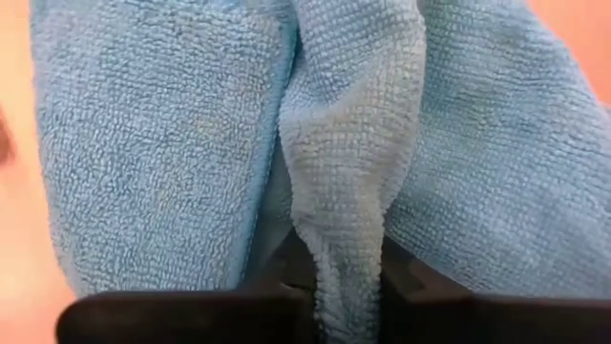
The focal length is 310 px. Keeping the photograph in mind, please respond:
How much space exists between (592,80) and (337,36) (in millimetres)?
80

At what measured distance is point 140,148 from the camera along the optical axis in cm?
9.4

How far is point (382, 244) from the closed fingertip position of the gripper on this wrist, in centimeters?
3.1

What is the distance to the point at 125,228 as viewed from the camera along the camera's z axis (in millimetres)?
95

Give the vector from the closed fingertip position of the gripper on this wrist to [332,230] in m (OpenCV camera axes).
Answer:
(-0.004, -0.004, -0.029)

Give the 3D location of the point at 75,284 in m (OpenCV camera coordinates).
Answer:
(-0.072, 0.034, 0.094)

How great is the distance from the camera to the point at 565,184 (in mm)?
96

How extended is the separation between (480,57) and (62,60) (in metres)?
0.131

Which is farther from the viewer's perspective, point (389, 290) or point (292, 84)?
point (292, 84)

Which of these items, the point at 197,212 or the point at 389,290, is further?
the point at 197,212

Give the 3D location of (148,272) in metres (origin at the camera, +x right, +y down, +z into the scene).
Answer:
(-0.049, 0.031, 0.094)

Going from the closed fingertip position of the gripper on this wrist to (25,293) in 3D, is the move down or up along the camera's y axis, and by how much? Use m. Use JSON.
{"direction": "down", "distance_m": 0.024}

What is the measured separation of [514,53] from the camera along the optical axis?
0.096m

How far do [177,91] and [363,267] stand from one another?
0.244 ft

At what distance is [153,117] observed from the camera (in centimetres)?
9.3

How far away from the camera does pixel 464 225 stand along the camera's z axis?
0.098 metres

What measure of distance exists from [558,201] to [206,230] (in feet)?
0.363

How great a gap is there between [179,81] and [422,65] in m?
0.074

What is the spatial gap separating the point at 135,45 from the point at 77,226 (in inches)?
2.30

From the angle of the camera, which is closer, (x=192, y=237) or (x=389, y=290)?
(x=389, y=290)

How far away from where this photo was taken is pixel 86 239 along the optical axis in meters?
0.094

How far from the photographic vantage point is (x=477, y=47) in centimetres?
9.8

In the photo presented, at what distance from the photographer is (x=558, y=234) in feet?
0.316

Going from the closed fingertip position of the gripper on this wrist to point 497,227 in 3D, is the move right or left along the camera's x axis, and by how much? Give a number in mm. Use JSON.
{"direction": "right", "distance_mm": 50}

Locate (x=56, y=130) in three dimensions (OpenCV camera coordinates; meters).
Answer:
(-0.076, -0.013, 0.092)
